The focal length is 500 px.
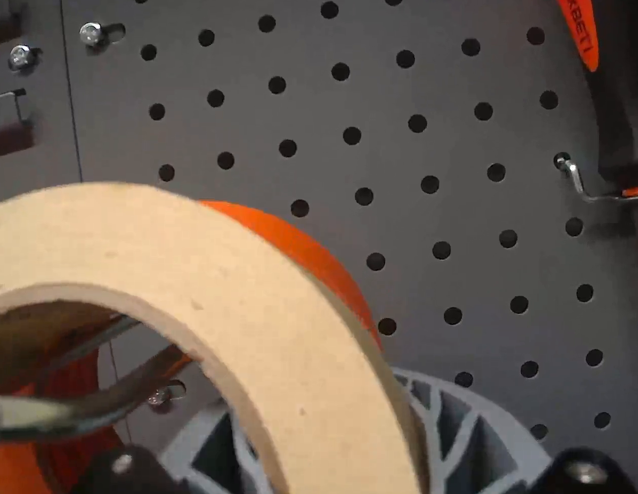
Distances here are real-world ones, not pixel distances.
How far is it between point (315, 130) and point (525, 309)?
105 mm

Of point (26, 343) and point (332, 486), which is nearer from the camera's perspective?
point (332, 486)

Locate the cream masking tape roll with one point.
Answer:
(105, 256)

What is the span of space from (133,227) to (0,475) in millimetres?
68

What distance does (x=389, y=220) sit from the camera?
0.609ft

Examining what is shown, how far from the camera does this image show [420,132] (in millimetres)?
183

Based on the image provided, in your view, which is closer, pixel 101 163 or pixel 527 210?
pixel 527 210

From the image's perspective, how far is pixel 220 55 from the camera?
19.3cm

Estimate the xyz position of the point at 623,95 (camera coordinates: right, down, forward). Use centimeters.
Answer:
(9.6, -4.8, 14.4)

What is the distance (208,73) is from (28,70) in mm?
84

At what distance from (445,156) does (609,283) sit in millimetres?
79

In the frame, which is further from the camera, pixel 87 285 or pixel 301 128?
pixel 301 128

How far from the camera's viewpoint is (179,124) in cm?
19.6

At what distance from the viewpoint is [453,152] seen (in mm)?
181

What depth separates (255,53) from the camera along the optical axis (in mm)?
191

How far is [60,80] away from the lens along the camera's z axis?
0.203 meters

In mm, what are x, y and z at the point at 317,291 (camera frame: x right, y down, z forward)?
(0, 6, 72)

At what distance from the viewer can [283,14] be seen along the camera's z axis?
0.188 m

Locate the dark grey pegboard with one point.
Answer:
(343, 54)
